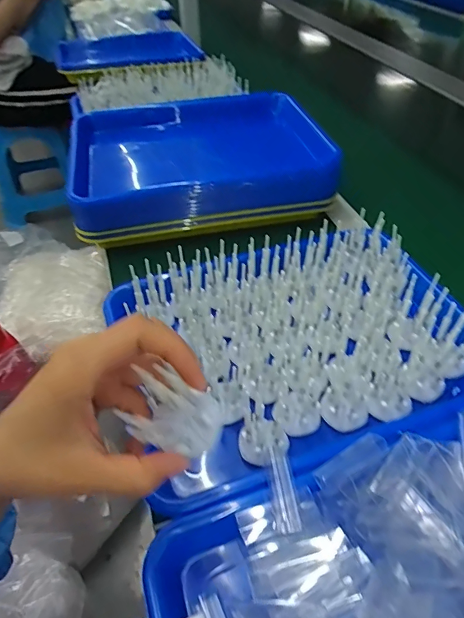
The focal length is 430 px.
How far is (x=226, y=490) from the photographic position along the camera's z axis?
0.30m

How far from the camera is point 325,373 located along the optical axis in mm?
385

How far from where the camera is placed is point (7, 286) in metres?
1.15

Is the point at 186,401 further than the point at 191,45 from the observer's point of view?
No

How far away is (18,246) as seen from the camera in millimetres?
1161

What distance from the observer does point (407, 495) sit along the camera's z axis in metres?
0.28

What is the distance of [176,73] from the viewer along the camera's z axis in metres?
0.84

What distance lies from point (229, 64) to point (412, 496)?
0.83 meters

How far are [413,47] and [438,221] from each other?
919 millimetres

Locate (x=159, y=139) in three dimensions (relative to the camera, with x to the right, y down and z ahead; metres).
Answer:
(-0.106, -0.248, 0.633)

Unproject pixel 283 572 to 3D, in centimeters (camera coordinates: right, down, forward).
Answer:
(3.2, 16.3, 26.9)

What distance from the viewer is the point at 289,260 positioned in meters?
0.45

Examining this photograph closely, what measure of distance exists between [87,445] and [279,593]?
0.15m

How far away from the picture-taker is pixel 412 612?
0.801 feet

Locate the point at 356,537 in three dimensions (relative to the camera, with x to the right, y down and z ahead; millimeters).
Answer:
(80, 147, 279)

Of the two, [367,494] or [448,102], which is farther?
[448,102]

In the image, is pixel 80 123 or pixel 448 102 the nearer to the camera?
pixel 80 123

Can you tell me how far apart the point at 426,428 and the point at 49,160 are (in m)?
1.41

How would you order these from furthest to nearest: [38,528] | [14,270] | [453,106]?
[453,106] → [14,270] → [38,528]

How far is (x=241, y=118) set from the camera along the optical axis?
0.67 m

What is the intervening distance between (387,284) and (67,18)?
1.09 m

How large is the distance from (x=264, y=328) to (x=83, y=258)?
3.064 feet

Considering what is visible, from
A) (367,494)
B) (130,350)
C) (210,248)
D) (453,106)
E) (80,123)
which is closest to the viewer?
(130,350)
